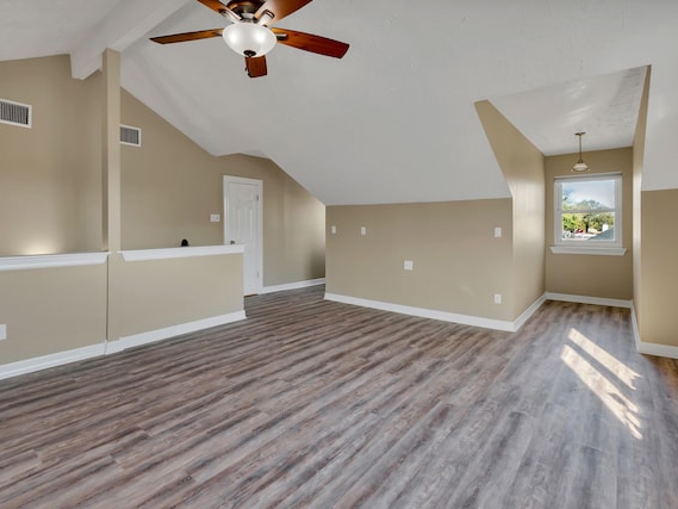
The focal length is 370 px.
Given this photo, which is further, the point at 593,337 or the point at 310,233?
the point at 310,233

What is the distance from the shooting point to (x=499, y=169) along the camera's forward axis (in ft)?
13.9

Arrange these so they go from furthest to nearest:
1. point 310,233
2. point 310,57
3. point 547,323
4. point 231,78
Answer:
point 310,233, point 547,323, point 231,78, point 310,57

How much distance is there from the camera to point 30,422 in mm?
2412

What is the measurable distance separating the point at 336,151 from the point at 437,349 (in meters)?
2.80

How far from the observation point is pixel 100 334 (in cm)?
369

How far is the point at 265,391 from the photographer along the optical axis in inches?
114

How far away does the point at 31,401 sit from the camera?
8.89ft

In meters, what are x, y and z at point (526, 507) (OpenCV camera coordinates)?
(0.86, 1.17, 1.72)

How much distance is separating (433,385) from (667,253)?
2.81m

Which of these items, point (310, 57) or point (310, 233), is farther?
point (310, 233)

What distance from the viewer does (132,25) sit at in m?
3.28

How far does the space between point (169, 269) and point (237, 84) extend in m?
2.27

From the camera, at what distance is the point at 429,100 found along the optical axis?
360 cm

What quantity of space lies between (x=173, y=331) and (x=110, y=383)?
126cm

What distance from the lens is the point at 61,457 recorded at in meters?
2.05

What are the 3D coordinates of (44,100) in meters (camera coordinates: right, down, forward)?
(-3.41, -1.78, 4.24)

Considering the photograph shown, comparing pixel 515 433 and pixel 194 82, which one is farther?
pixel 194 82

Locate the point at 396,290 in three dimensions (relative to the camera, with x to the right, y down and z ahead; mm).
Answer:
(871, 546, 5675)

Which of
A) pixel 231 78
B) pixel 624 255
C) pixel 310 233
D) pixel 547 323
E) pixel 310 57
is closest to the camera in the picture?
pixel 310 57

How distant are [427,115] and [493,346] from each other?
2.55 m

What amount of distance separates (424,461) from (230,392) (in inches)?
61.0

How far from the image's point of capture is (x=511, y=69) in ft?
9.85
